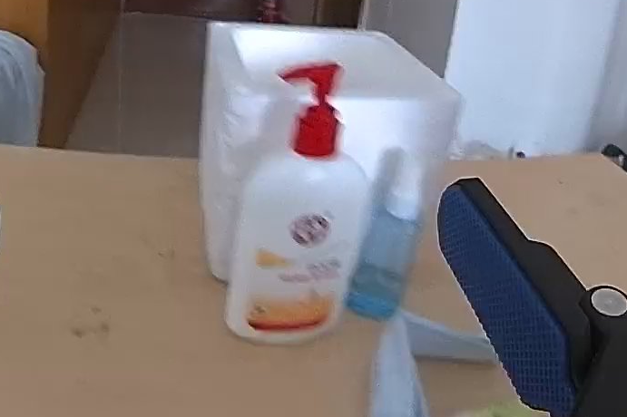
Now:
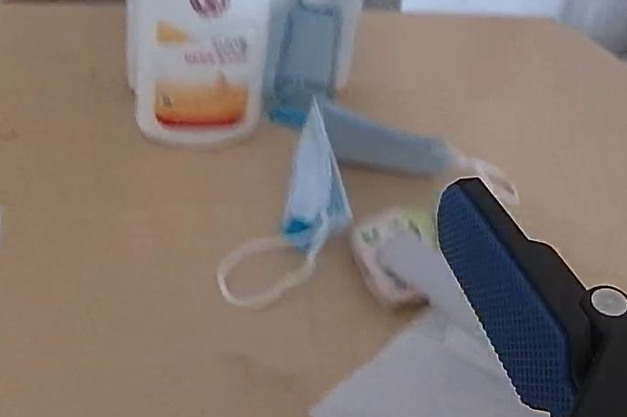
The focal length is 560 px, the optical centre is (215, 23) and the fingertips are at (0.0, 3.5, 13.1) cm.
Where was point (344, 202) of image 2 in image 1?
[424, 413]
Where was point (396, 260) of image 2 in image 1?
out of view
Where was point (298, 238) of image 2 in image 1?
out of view
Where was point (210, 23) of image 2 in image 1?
[308, 250]
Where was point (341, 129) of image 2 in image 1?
[420, 336]
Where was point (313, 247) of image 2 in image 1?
out of view
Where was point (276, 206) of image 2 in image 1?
[361, 411]
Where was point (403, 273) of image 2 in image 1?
out of view
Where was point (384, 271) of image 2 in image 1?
out of view
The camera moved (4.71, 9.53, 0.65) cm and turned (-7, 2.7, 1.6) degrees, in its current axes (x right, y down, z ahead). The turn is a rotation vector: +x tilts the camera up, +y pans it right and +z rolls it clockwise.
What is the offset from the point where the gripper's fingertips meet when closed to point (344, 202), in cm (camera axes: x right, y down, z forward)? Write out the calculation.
Same point in image 1: (424, 413)
Lens distortion: too large to triangulate
Estimated depth ≈ 26.4 cm
Right of the camera ≈ 6.4 cm
Down from the camera ≈ 8.9 cm
From the fingertips = (right, down, depth) - fingertips = (6.4, 8.9, 26.4) - (0.0, 3.5, 13.1) = (6.4, 5.4, 13.3) cm
Between the fingers? no
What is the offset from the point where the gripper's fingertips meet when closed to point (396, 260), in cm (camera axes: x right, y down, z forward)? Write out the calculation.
Same point in image 1: out of view, so can't triangulate
Estimated depth ≈ 23.7 cm
Right of the camera ≈ 8.5 cm
Down from the camera ≈ 11.2 cm
From the fingertips = (right, down, depth) - fingertips = (8.5, 11.2, 23.7) - (0.0, 3.5, 13.1) = (8.5, 7.7, 10.6) cm
Between the fingers? no
